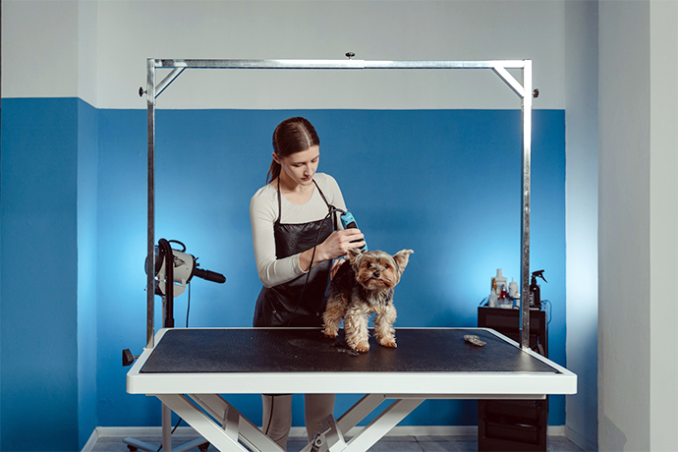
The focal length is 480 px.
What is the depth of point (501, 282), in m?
2.953
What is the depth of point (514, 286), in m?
2.916
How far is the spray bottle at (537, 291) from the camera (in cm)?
285.0
